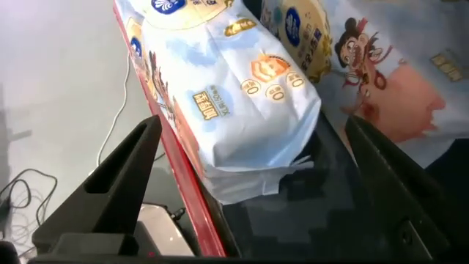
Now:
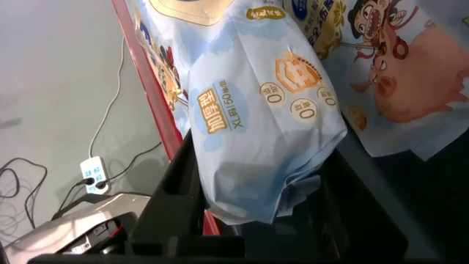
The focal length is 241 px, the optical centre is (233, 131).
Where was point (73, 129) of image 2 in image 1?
[81, 140]
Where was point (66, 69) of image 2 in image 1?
[74, 81]
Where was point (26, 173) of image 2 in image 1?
[37, 183]
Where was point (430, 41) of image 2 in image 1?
[404, 76]
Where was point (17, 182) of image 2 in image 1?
[28, 192]
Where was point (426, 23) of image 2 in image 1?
[400, 61]
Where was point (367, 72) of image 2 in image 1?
[354, 97]
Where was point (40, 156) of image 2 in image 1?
[50, 167]
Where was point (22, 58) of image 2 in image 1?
[32, 72]
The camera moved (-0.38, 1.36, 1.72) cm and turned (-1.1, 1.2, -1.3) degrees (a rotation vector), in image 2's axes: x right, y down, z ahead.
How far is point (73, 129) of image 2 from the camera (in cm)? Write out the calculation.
In image 1: (81, 140)
Lens distortion: small
Without the rotation = (81, 140) rotated by (1.1, -1.2, 1.3) degrees = (74, 132)
Parallax in y = 132 - 129 = 3 px, too small to triangulate
Depth by eye ~ 117.5 cm
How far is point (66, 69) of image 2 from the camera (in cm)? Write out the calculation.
In image 1: (74, 81)
Lens distortion: small
Without the rotation = (74, 81) rotated by (1.1, -1.2, 1.3) degrees = (67, 72)
Parallax in y = 72 - 69 = 3 px, too small to triangulate
Depth by eye ~ 123.8 cm
